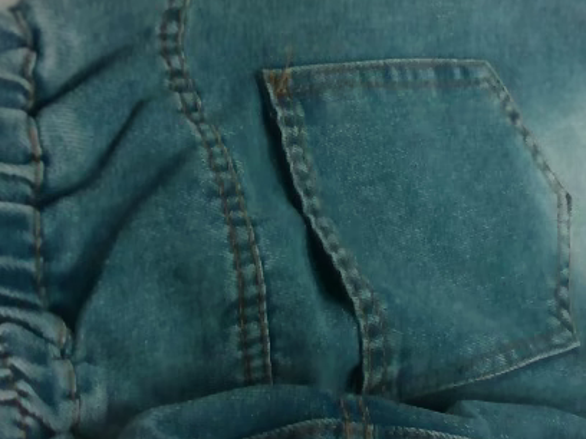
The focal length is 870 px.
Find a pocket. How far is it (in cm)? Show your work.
Position in the image: (434, 200)
Opposite edges: (390, 61), (490, 376)
Size in the image = √((490 - 390)² + (376 - 61)²) = 330 px
True size ≈ 11.4 cm
Depth = focal length · true size / size in the image = 870 · 11.4 / 330 = 30.1 cm
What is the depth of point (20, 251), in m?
0.216
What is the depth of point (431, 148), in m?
0.312
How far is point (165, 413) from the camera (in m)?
0.225
